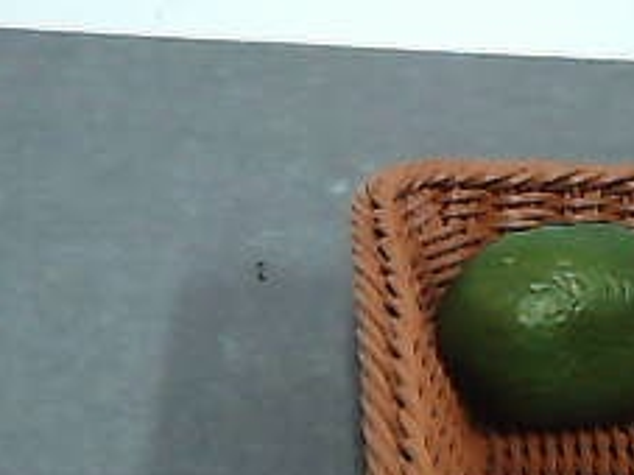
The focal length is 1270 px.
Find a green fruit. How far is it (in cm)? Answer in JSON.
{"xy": [568, 319], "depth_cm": 34.5}
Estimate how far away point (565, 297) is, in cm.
34.6
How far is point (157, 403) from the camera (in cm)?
39.2
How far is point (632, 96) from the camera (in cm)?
68.7
